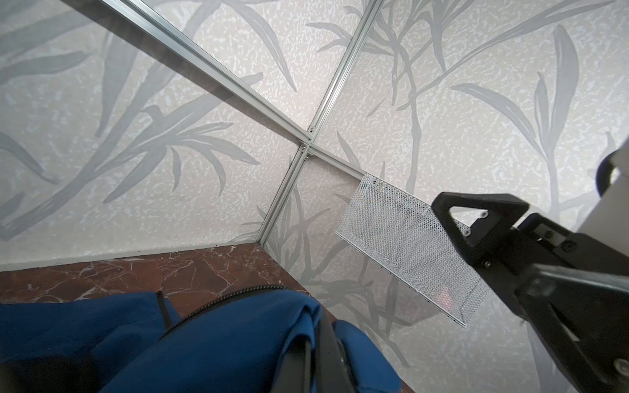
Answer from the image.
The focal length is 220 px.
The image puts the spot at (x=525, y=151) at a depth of five hundred thirty-two millimetres.
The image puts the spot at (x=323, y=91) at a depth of seven hundred thirty-seven millimetres.
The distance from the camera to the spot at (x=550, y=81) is five hundred twenty-three millimetres.
